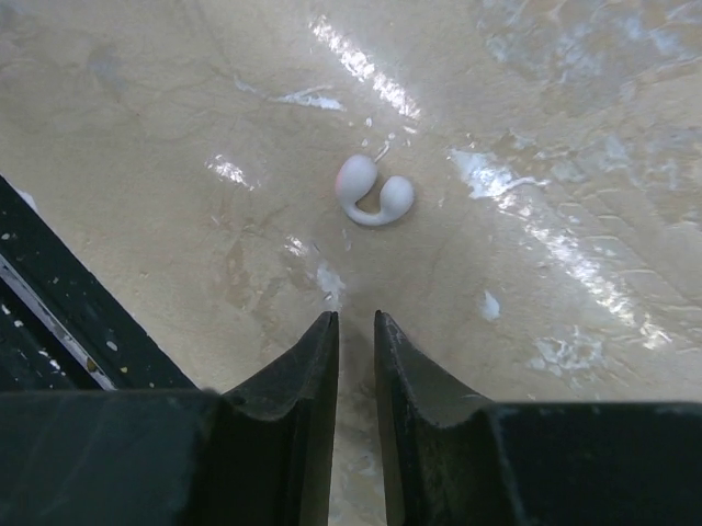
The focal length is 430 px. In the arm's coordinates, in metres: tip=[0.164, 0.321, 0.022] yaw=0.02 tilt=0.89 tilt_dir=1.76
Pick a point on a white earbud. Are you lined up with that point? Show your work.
White earbud: at (357, 175)
Where the gripper would land if it went straight down: (363, 316)
Error right in the image: about 0.001 m
Error up in the image: about 0.050 m
Image right, in the arm's axes = (cos(yaw), sin(yaw)) = (cos(0.02), sin(0.02)) = (1.000, 0.020)
Image up, in the arm's axes = (-sin(yaw), cos(yaw)) = (-0.020, 1.000)
Move = error right * image right + error up * image up = 0.001 * (1.000, 0.020) + 0.050 * (-0.020, 1.000) = (0.000, 0.050) m
Goal = tip + move = (0.164, 0.321) + (0.000, 0.050) = (0.164, 0.371) m
Length of the move = sqrt(0.000^2 + 0.050^2) = 0.050 m
Lined up (within 0.02 m)? 0.050 >= 0.02, so no
